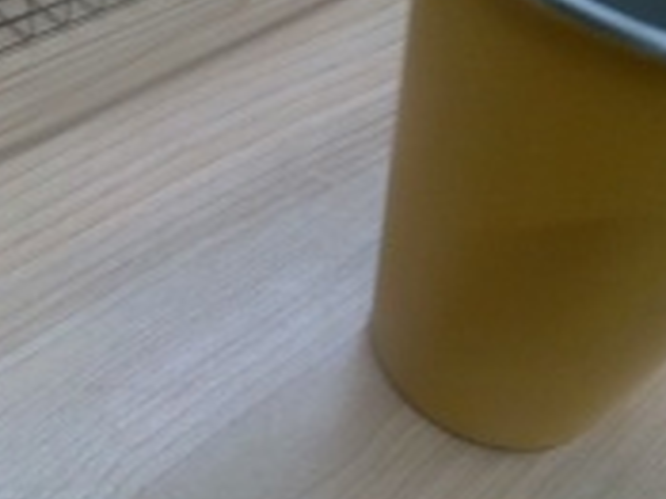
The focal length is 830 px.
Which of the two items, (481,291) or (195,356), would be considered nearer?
(481,291)

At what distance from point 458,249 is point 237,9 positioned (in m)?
0.167

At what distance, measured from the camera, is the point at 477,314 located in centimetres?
15.1

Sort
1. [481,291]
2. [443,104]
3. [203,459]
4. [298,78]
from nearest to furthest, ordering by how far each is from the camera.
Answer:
[443,104] < [481,291] < [203,459] < [298,78]

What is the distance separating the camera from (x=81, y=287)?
0.199 meters

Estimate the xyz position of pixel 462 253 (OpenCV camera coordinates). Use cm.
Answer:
(2.1, 0.1, 14.1)

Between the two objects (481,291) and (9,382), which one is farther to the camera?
(9,382)

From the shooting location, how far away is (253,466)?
17.8 cm

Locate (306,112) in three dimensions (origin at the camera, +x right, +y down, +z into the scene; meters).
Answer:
(-0.008, -0.042, 0.249)

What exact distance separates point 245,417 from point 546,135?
0.333 ft

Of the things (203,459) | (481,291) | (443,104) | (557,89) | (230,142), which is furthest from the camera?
(230,142)

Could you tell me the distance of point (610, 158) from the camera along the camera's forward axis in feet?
0.358

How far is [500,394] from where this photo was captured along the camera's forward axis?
0.168 meters

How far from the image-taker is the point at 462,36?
113mm

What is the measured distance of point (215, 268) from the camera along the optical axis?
209 millimetres

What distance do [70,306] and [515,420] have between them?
10.5cm

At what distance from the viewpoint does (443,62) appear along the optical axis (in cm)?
12.1

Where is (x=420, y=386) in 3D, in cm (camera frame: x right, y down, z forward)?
(1.9, 3.0, 18.3)

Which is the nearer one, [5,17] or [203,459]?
[203,459]

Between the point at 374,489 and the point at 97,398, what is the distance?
0.210 ft

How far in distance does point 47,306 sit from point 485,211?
0.373 feet

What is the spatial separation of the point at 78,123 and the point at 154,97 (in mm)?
25

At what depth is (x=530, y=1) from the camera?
9.7 centimetres
